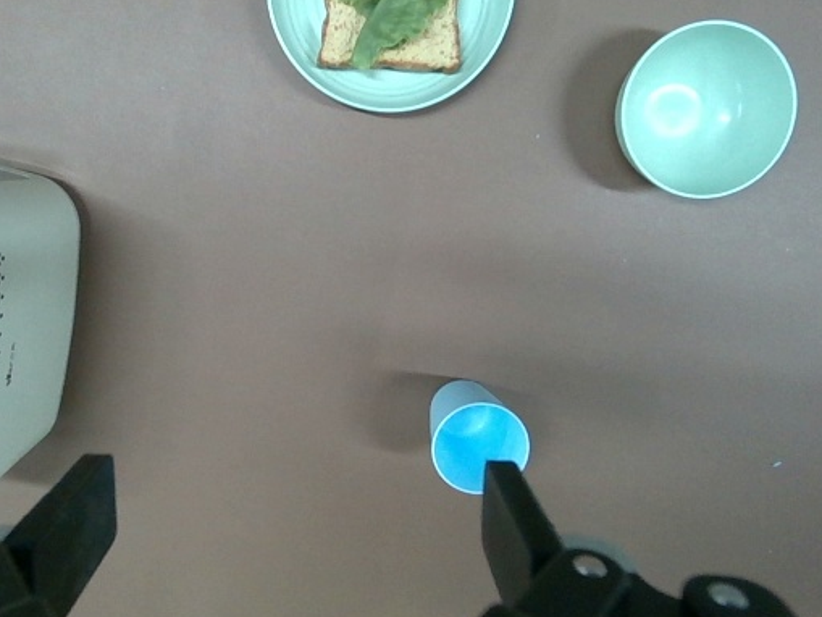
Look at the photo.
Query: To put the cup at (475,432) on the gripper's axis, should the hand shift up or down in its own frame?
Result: It's down in the gripper's frame.
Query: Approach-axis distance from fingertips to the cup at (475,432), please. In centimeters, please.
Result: 38.2 cm more.
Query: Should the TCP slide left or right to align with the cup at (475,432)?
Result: Right, judging by the image.
